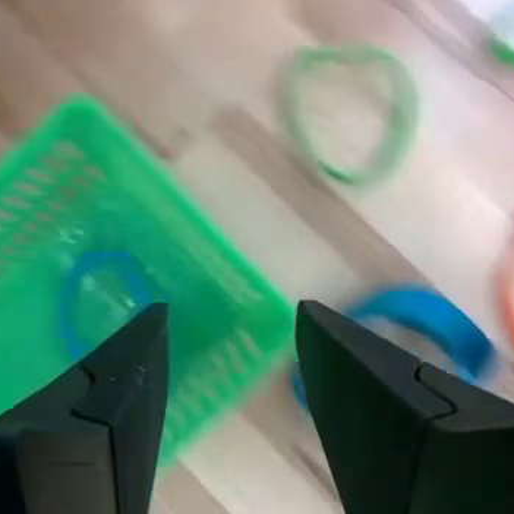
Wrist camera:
Prompt: What's the distance between the gripper's fingertips and the green basket at (25, 303)? Tell me briefly.
Response: Straight-line range from the fingertips to the green basket at (25, 303): 14.0 cm.

